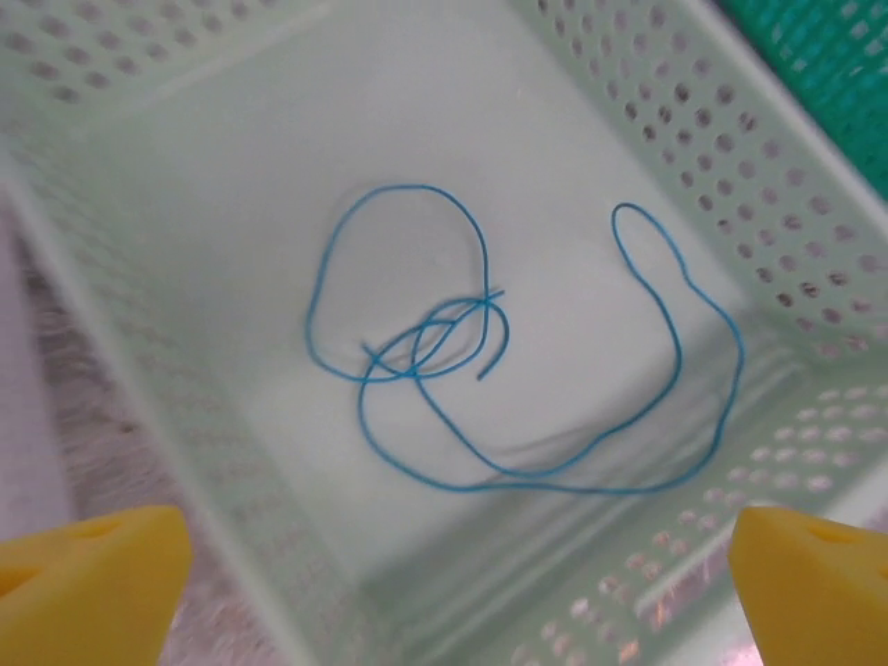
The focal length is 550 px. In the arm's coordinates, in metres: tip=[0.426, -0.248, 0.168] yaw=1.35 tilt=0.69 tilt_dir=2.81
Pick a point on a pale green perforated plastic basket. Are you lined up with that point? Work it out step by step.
Pale green perforated plastic basket: pixel (192, 139)
Going straight down, the gripper lands at: (427, 496)
Offset right in the picture ≈ -0.119 m
Offset up in the picture ≈ 0.168 m
Picture right, in the arm's axes = (cos(yaw), sin(yaw)) = (cos(1.35), sin(1.35)) = (0.219, 0.976)
Picture up, in the arm's axes = (-sin(yaw), cos(yaw)) = (-0.976, 0.219)
Move = offset right × picture right + offset up × picture up = -0.119 × (0.219, 0.976) + 0.168 × (-0.976, 0.219) = (-0.190, -0.079) m
Target = tip + move = (0.426, -0.248) + (-0.190, -0.079) = (0.236, -0.327) m
Distance to move = √((-0.190)² + (-0.079)²) = 0.206 m
Lined up (within 0.02 m)? 0.206 ≥ 0.02, so no
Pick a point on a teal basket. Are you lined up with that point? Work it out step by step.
Teal basket: pixel (824, 47)
Going straight down, the gripper lands at: (427, 496)
Offset right in the picture ≈ 0.193 m
Offset up in the picture ≈ 0.214 m
Picture right, in the arm's axes = (cos(yaw), sin(yaw)) = (cos(1.35), sin(1.35)) = (0.219, 0.976)
Picture up, in the arm's axes = (-sin(yaw), cos(yaw)) = (-0.976, 0.219)
Move = offset right × picture right + offset up × picture up = 0.193 × (0.219, 0.976) + 0.214 × (-0.976, 0.219) = (-0.167, 0.235) m
Target = tip + move = (0.426, -0.248) + (-0.167, 0.235) = (0.259, -0.013) m
Distance to move = √((-0.167)² + 0.235²) = 0.288 m
Lined up (within 0.02 m)? 0.288 ≥ 0.02, so no
